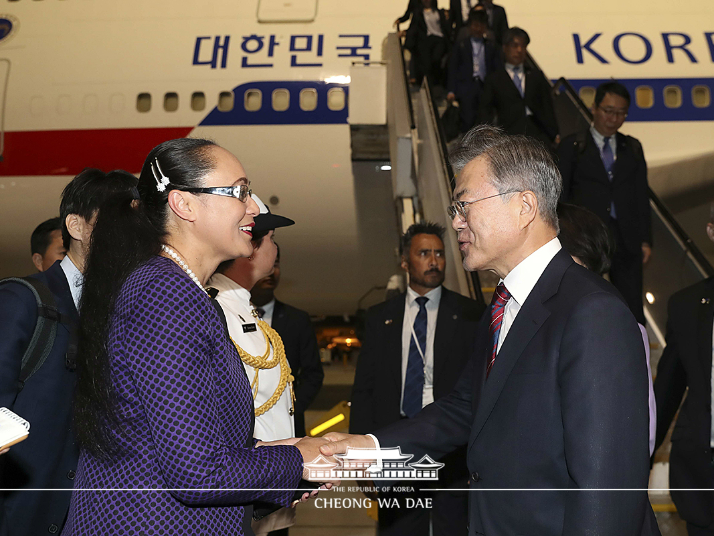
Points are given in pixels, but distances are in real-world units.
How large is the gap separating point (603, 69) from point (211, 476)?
7.58 metres

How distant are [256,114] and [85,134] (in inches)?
77.2

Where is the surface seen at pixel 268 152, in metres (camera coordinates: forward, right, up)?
(7.57, -1.00, 1.31)

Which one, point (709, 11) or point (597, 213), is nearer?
point (597, 213)

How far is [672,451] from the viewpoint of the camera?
97.3 inches

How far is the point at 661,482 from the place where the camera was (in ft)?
11.6

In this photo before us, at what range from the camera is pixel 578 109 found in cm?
618

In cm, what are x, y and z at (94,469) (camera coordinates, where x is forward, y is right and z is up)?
(137, -54, -41)

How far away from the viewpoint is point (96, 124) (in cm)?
764

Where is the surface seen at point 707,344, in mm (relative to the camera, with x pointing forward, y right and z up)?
(2484, 1334, -289)

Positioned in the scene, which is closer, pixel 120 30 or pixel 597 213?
pixel 597 213

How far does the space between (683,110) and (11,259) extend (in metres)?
8.16

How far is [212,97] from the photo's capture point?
771cm

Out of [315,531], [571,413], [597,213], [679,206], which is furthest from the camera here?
[679,206]

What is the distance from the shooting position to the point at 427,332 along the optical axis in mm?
3370

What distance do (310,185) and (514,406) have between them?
6.36 meters

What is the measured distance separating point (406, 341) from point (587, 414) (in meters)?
2.08

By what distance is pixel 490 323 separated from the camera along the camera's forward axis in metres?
1.73

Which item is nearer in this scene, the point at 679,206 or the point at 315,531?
the point at 315,531

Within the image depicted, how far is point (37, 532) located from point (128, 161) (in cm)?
636

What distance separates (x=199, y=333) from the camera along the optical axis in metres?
1.33

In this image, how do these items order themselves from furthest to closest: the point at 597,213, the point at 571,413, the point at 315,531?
the point at 597,213 > the point at 315,531 > the point at 571,413

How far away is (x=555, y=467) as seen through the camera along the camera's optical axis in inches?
54.5
